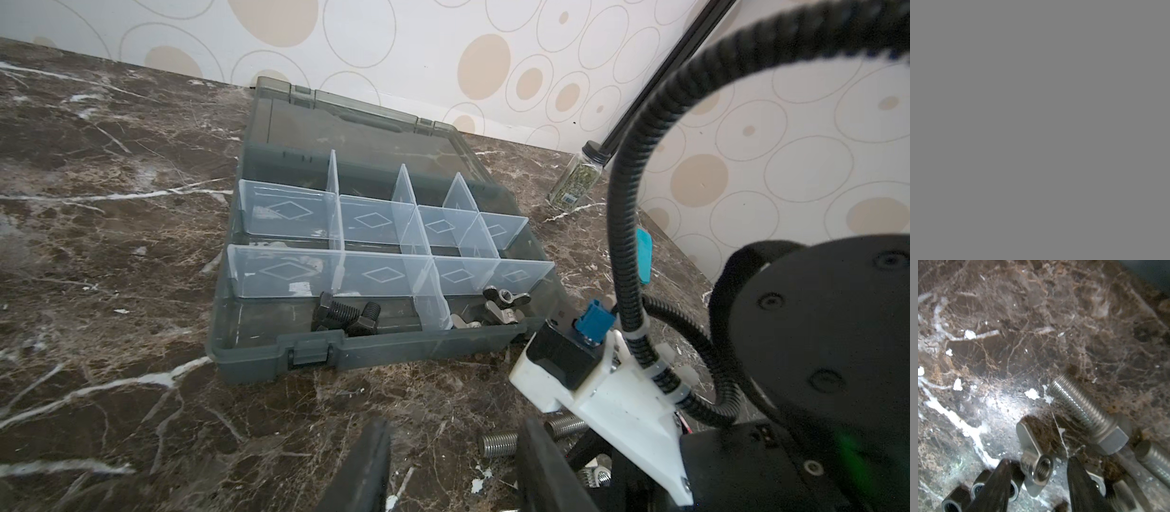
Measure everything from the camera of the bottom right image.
**Question:** The spot at pixel (1165, 279) or the silver wing nut at pixel (1037, 469): which one is nearer the camera?
**Answer:** the spot at pixel (1165, 279)

**Question:** How far apart are the silver wing nut at pixel (1037, 469) and the spot at pixel (1030, 378) in real space, point to point?
**Answer:** 5.8 cm

**Question:** Say the depth of the spot at pixel (1040, 405).
**Answer:** 10.5 cm

**Question:** If I'm looking through this camera, how far away is the spot at pixel (1161, 472)?
**Answer:** 8.4 cm

**Question:** the depth at the spot at pixel (1019, 273)?
**Answer:** 9.4 cm

**Question:** the depth at the spot at pixel (1030, 378)?
**Answer:** 10.4 cm

